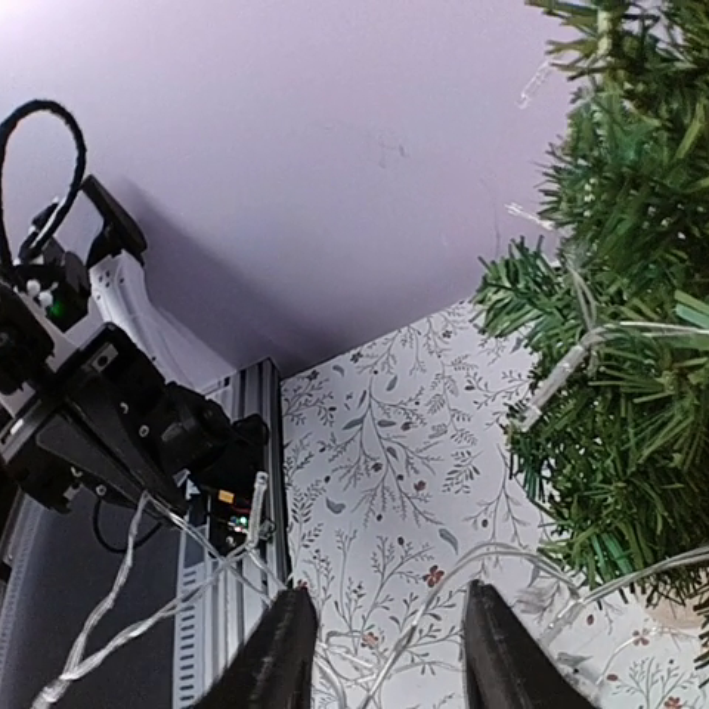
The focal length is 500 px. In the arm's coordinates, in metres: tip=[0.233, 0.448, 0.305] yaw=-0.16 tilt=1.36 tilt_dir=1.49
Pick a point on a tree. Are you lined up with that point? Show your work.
Tree: pixel (697, 192)
Going straight down, the gripper lands: below the picture
Error right in the picture ≈ 0.096 m
Error up in the picture ≈ 0.062 m
Picture right, in the arm's axes = (cos(yaw), sin(yaw)) = (cos(-0.16), sin(-0.16)) = (0.987, -0.159)
Picture up, in the arm's axes = (-sin(yaw), cos(yaw)) = (0.159, 0.987)
Move = error right × picture right + error up × picture up = 0.096 × (0.987, -0.159) + 0.062 × (0.159, 0.987) = (0.105, 0.046) m
Target = tip + move = (0.233, 0.448) + (0.105, 0.046) = (0.338, 0.494) m
Distance to move = √(0.105² + 0.046²) = 0.115 m
Lined up (within 0.02 m)? 0.115 ≥ 0.02, so no
